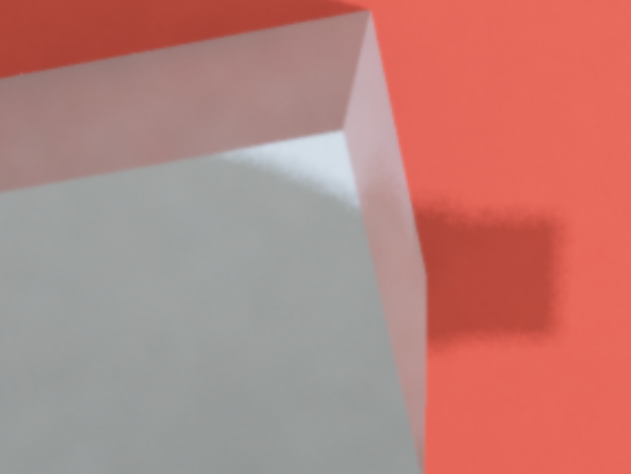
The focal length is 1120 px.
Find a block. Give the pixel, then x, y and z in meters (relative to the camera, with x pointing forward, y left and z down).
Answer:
(136,295), at (0.126, 0.019, 0.006)

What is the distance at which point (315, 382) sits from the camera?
0.128 m

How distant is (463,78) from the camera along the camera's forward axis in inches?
6.85

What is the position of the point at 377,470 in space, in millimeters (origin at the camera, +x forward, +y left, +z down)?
(132, -7, 28)

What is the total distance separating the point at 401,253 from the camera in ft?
0.505

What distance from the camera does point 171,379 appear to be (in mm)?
129

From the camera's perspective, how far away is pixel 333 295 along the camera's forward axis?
123 millimetres

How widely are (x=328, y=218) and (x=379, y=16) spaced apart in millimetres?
61

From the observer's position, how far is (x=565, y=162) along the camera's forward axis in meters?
0.178

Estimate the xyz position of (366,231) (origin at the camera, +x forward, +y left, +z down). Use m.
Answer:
(0.121, -0.005, -0.001)

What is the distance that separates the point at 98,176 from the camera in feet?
0.395

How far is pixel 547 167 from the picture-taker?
0.585 ft

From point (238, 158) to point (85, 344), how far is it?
0.029 m
